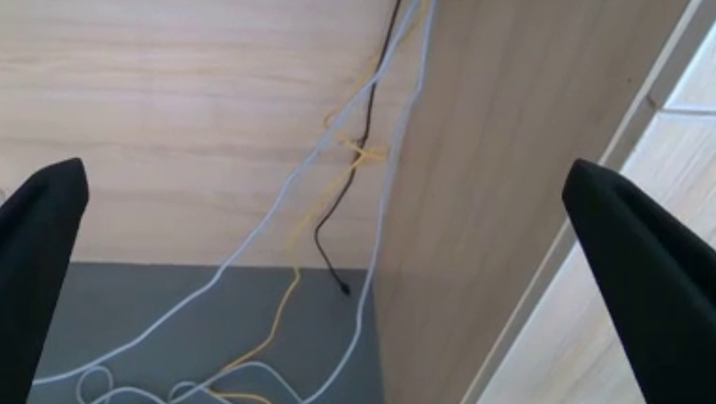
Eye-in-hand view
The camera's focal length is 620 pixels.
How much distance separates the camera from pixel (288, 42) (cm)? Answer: Roughly 88.8 cm
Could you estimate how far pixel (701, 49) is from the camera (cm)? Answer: Roughly 36.3 cm
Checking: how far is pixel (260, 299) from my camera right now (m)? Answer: Roughly 1.175 m
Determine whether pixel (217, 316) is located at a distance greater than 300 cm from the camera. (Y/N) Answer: N
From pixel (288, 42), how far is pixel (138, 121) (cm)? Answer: Roughly 27.4 cm
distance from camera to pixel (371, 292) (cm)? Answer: Roughly 121.1 cm
